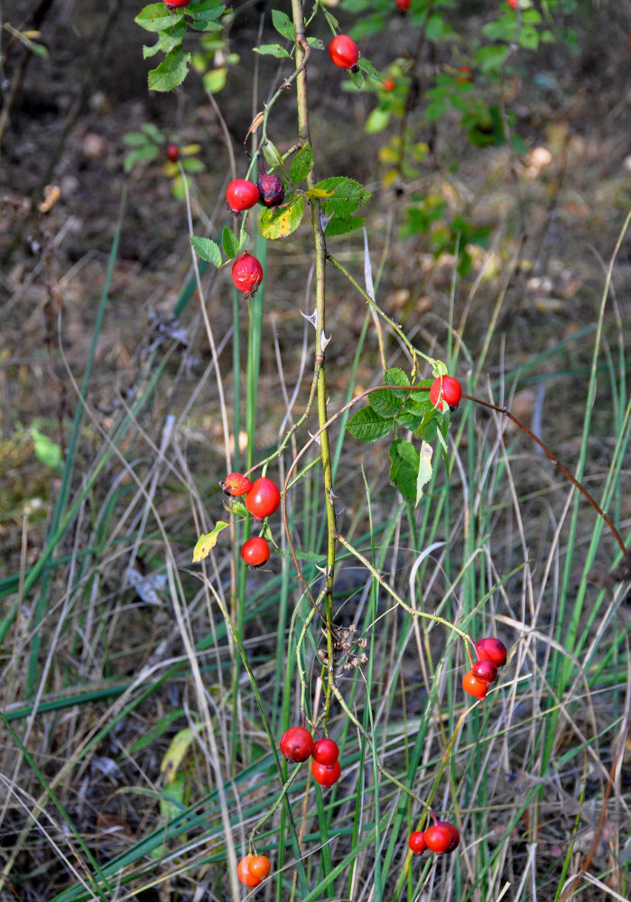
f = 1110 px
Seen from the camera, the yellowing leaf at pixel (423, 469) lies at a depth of 48.1 centimetres.
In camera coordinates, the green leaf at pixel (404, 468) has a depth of 51.3 centimetres.
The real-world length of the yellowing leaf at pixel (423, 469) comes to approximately 2.7 centimetres.
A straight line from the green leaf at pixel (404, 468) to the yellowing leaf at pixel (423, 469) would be 3.3 centimetres long.
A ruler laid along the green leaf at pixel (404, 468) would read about 3.0 centimetres.
